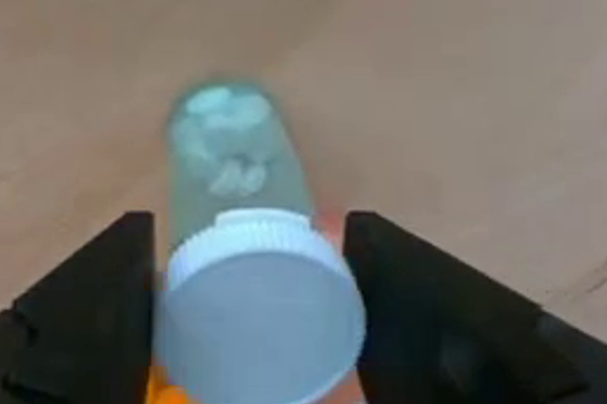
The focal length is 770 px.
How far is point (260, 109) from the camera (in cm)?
14.7
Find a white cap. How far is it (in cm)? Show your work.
Position in the image: (263, 310)
Edges: (157, 311), (362, 311)
Span in pixels = 362 − 157 = 205 px
Real span ≈ 2.4 cm
Depth = focal length × real span ÷ span in pixels = 770 × 2.4 ÷ 205 = 9.0 cm
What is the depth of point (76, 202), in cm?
15.9
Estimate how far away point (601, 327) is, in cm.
18.1
